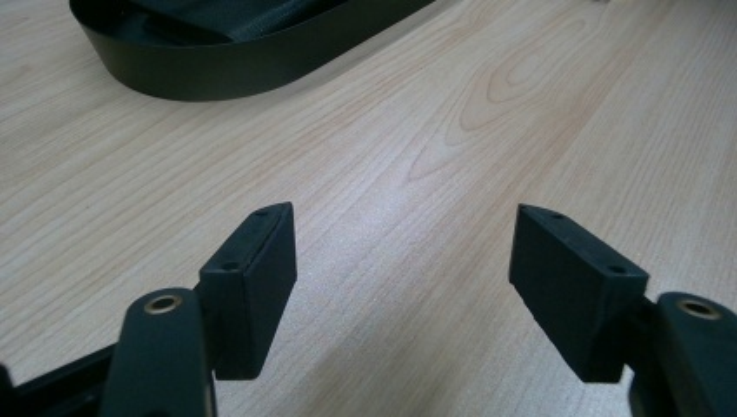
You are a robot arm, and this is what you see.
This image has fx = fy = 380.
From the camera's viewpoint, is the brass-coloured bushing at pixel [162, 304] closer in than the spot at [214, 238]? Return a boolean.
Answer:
True
